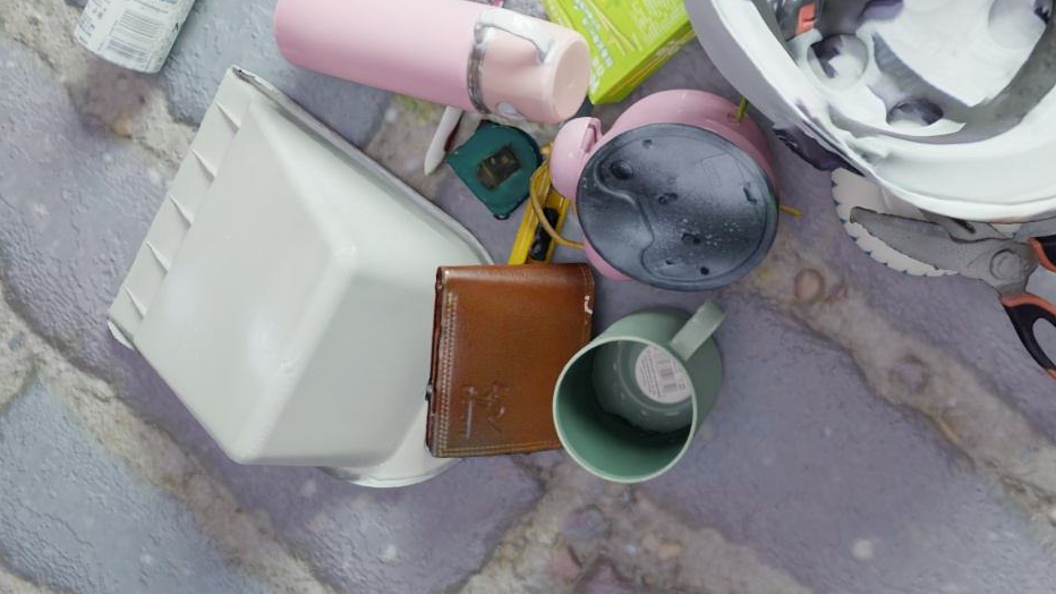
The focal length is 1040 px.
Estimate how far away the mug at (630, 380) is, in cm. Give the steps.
Edge pixels: (640, 310), (640, 482)
Physical span: about 10.2 cm
Span in the image = 482 - 310 = 172 px
Depth = focal length * physical span / span in the image = 1040 * 10.2 / 172 = 61.7 cm
